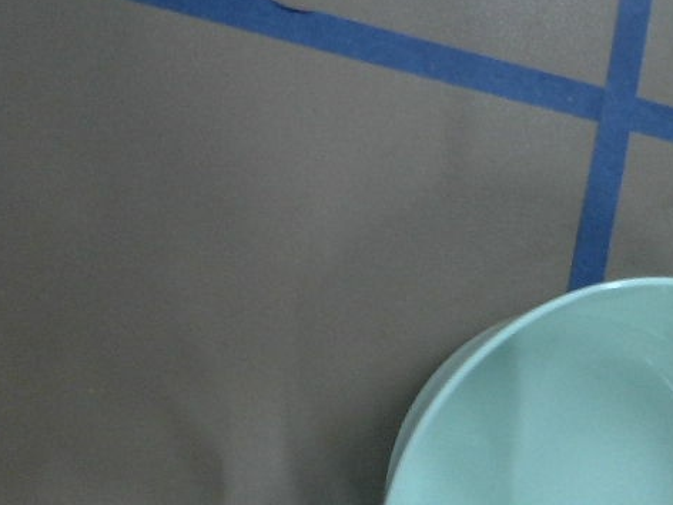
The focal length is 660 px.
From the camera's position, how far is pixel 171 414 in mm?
170

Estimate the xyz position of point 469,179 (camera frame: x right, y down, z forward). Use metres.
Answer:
(0.036, -0.020, 0.176)

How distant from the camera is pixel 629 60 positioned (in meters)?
0.180

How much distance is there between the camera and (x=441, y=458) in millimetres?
168

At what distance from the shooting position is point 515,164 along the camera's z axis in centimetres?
17.7

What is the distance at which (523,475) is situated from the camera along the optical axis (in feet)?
0.566

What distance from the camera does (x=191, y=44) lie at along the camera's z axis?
0.554ft

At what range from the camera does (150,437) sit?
16.9cm

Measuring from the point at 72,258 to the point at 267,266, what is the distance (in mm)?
48

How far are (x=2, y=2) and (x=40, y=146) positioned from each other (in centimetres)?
3.7

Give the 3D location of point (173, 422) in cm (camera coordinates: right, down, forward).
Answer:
(-4.1, 4.2, 17.0)

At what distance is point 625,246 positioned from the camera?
181 mm

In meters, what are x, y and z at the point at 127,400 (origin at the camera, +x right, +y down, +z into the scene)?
(-0.052, 0.036, 0.169)

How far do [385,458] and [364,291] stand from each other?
0.044m

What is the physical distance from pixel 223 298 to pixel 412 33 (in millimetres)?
86

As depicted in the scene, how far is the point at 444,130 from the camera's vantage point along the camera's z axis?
0.175m

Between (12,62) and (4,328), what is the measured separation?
6.5cm
